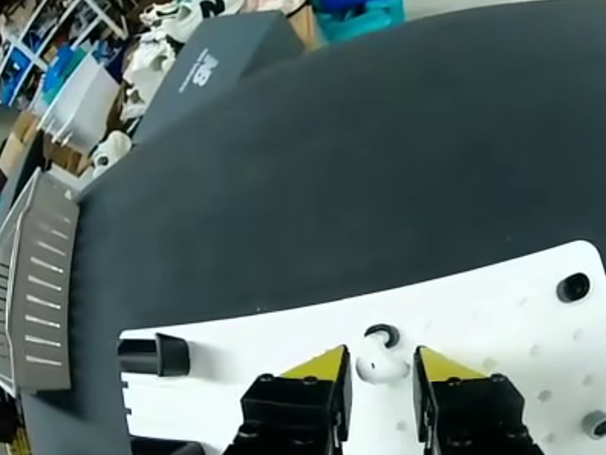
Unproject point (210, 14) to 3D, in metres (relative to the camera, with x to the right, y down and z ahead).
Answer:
(-0.249, -0.484, 0.619)

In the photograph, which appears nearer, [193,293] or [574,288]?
[574,288]

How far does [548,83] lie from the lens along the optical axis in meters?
0.13

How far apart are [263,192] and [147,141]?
184mm

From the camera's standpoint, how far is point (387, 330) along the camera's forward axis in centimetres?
12.1

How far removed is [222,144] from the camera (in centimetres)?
23.0

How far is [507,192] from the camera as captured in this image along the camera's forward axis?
12.7cm

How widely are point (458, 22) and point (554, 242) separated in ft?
0.56

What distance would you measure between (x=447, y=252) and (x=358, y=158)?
71 millimetres

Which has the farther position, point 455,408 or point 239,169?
point 239,169

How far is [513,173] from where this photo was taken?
0.421 feet

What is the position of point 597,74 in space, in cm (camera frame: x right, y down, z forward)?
(17.1, -9.8, 11.7)

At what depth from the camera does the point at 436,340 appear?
11.6 cm

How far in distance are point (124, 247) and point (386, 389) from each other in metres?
0.24

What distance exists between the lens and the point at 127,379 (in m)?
0.20

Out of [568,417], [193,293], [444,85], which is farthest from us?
[193,293]

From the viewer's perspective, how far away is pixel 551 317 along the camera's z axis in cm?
9.6

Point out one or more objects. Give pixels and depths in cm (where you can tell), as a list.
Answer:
- board [514, 348]: 9.9 cm
- small white earbud [383, 369]
